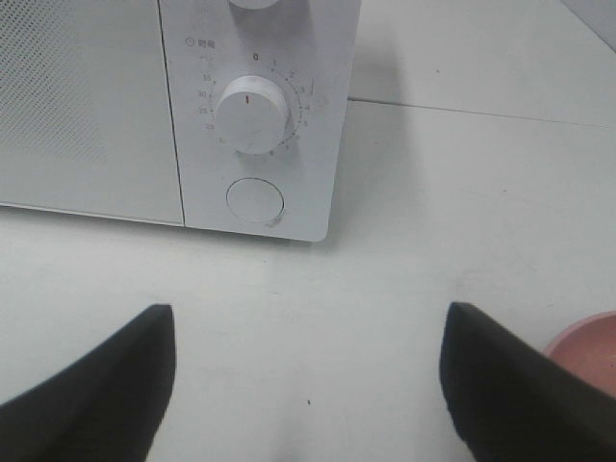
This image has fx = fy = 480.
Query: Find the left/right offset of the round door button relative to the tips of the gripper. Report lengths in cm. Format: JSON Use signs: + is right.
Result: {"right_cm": -2.9}
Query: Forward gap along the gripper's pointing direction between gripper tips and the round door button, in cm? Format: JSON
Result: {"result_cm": 18.0}
